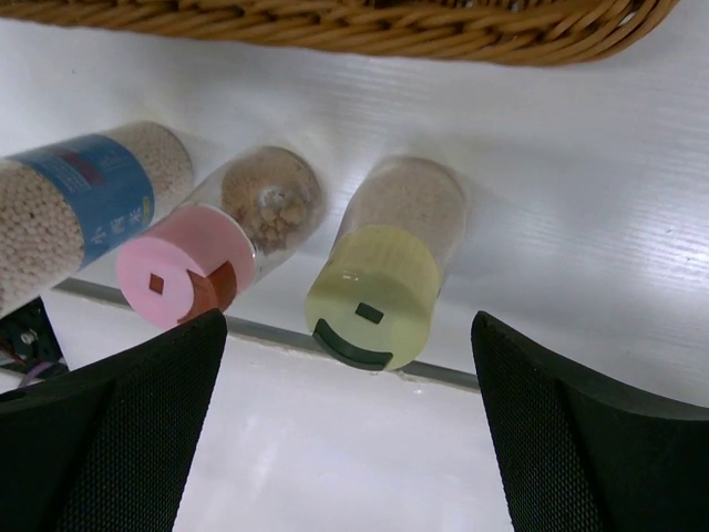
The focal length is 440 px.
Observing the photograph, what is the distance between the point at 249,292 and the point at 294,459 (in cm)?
17.2

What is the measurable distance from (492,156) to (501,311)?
95mm

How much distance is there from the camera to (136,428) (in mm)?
92

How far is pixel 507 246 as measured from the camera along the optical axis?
241 millimetres

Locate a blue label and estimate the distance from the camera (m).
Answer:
[82, 205], 0.195 m

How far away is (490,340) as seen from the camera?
0.407 ft

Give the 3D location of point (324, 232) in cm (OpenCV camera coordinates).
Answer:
(-2.5, -1.9, 26.6)

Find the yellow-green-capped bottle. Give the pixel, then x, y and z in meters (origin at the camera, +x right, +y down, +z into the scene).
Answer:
(371, 290), at (0.003, 0.010, 0.150)

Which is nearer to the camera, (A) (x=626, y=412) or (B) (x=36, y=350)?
(A) (x=626, y=412)

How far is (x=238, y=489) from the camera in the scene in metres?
0.43

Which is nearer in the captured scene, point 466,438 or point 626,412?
point 626,412

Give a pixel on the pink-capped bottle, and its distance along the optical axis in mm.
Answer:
(183, 266), 166 mm

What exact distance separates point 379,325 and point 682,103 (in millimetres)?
167

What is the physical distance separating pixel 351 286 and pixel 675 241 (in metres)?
0.17

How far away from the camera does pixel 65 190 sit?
0.19 meters

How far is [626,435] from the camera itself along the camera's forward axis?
0.193 feet

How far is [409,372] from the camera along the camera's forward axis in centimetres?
30.0

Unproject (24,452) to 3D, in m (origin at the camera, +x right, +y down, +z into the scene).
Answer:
(-0.049, 0.028, 0.062)

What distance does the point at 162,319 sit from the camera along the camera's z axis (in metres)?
0.18

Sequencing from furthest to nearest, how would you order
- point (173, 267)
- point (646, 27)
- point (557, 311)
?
1. point (557, 311)
2. point (173, 267)
3. point (646, 27)
